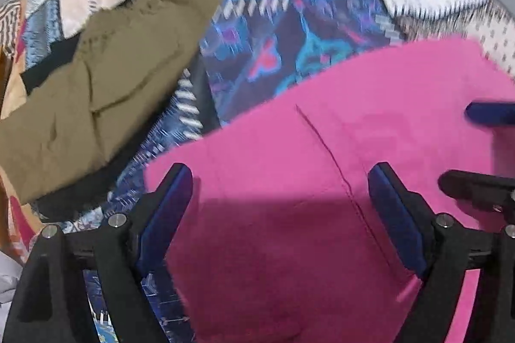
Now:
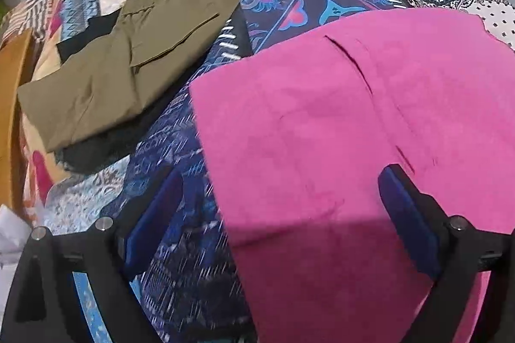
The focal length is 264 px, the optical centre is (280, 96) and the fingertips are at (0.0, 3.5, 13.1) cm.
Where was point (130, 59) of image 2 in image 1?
[90, 100]
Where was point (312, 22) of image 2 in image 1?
[287, 66]
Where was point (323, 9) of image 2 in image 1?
[301, 47]
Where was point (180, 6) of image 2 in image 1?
[140, 35]
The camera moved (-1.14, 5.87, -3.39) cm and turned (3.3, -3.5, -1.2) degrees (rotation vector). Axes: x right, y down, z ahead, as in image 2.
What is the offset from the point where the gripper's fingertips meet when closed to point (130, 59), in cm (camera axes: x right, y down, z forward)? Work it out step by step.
Match in image 1: (90, 100)
Lens distortion: too large to triangulate
Depth ≈ 28.4 cm
Right of the camera ≈ -18.5 cm
Down from the camera ≈ -4.6 cm
Offset = (right, down, depth) - fingertips = (-18.5, -4.6, 28.4) - (0.0, 3.5, 13.1) = (-18.5, -8.1, 15.3) cm
Between the fingers? no
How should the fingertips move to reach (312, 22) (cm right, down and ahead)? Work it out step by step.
Match in image 1: (287, 66)
Lens distortion: small
Without the rotation = (287, 66) rotated by (-3.3, 3.5, 1.2) degrees = (304, 82)
Parallax in y = 82 - 22 = 60 px
Pixels from centre = 82 - 96 = -14 px
Depth = (focal length × move down - pixels from centre × move ahead) / parallax = (264 × 5.87 - (-14) × (-3.39)) / 60 = (1549.68 - 47.46) / 60 = 1502.22 / 60 = 25.0 cm
Right of the camera ≈ 3.1 cm
Down from the camera ≈ -7.3 cm
Offset = (right, down, depth) - fingertips = (3.1, -7.3, 25.0) - (0.0, 3.5, 13.1) = (3.1, -10.8, 11.9) cm
Between the fingers? no
